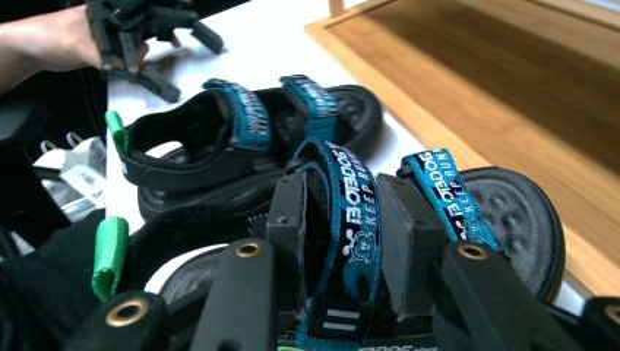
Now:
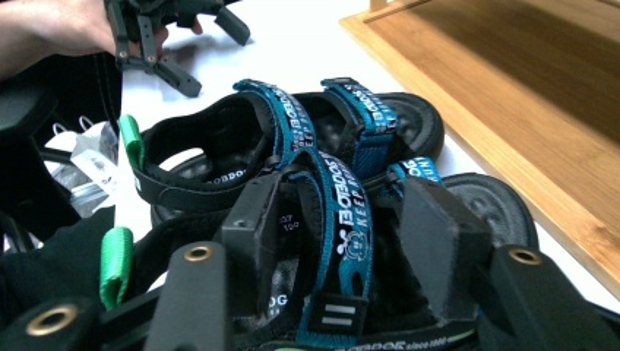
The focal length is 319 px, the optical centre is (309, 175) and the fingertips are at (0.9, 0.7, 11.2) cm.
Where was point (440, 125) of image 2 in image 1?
[379, 109]
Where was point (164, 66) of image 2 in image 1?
[145, 76]
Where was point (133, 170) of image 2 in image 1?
[120, 157]
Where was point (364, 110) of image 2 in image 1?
[308, 98]
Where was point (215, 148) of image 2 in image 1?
[192, 141]
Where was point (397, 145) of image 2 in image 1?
[342, 127]
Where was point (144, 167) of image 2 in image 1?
[128, 153]
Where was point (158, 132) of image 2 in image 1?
[140, 125]
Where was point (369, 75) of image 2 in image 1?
[327, 72]
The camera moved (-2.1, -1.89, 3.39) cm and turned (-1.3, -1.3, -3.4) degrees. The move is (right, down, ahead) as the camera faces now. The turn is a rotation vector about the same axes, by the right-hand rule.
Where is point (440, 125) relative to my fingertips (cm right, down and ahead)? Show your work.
Same point in image 1: (379, 109)
Lens distortion: small
With the camera's turn undone = (379, 109) rotated by (1.3, 1.3, 3.4) degrees = (391, 106)
Disparity in x = 391 - 440 = -49 px
Pixels from centre = 391 - 309 = 82 px
Depth = (focal length * move right - pixels from centre * move ahead) / disparity = (319 * (-2.1) - 82 * 3.39) / (-49) = (-669.9 - 277.98) / (-49) = -947.88 / (-49) = 19.3 cm
Right of the camera = (x - centre x) * depth / focal length = (440 - 309) * 19.3 / 319 = 7.9 cm
Down from the camera = (y - centre y) * depth / focal length = (125 - 175) * 19.3 / 319 = -3.0 cm
Offset = (right, down, depth) - fingertips = (7.9, -3.0, 19.3) - (0.9, 0.7, 11.2) = (7.0, -3.7, 8.1) cm
Between the fingers? no
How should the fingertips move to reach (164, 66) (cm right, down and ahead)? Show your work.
Same point in image 1: (145, 76)
Lens distortion: small
With the camera's turn undone = (145, 76) rotated by (1.3, 1.3, 3.4) degrees = (159, 60)
Disparity in y = 60 - 66 = -6 px, too small to triangulate
Depth by eye ≈ 29.5 cm
Right of the camera = (x - centre x) * depth / focal length = (164 - 309) * 29.5 / 319 = -13.4 cm
Down from the camera = (y - centre y) * depth / focal length = (66 - 175) * 29.5 / 319 = -10.1 cm
Offset = (right, down, depth) - fingertips = (-13.4, -10.1, 29.5) - (0.9, 0.7, 11.2) = (-14.3, -10.8, 18.3) cm
Between the fingers? no
